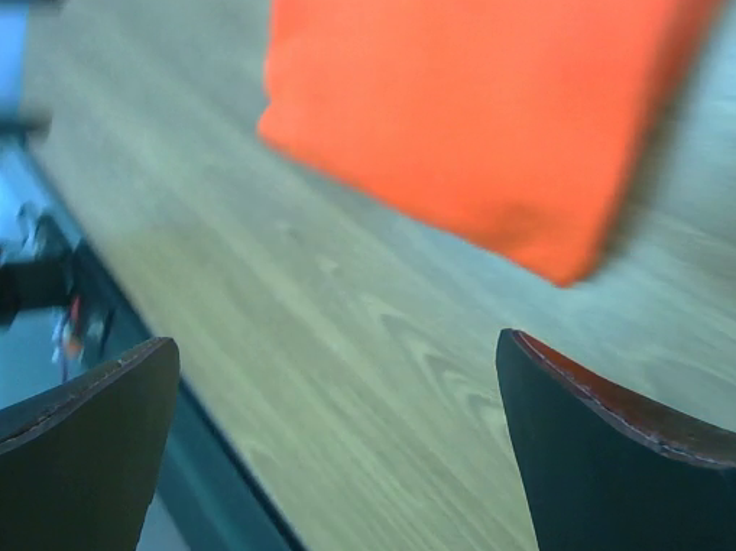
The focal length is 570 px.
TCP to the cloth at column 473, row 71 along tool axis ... 6 in
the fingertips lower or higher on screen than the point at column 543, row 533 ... higher
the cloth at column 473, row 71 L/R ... right
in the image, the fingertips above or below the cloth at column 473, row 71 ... below
